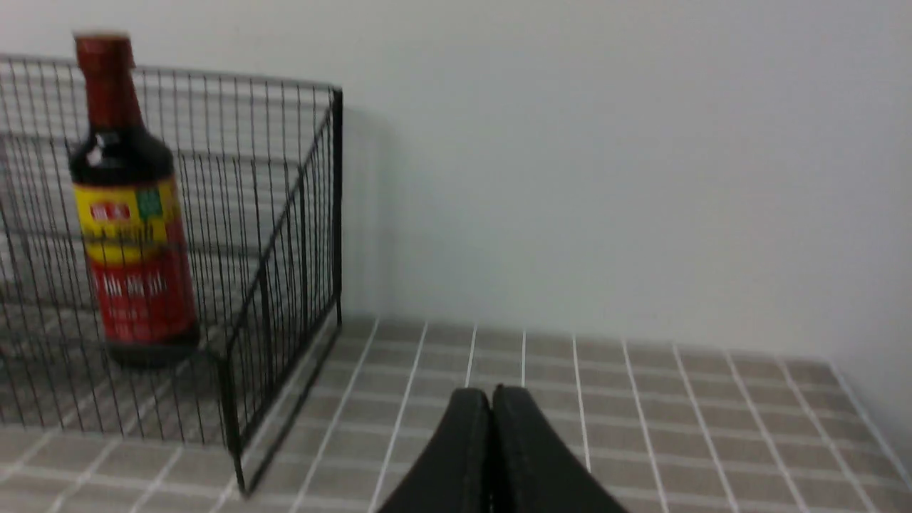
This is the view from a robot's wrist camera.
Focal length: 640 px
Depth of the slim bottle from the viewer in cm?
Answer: 41.6 centimetres
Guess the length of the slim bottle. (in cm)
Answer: 23.9 centimetres
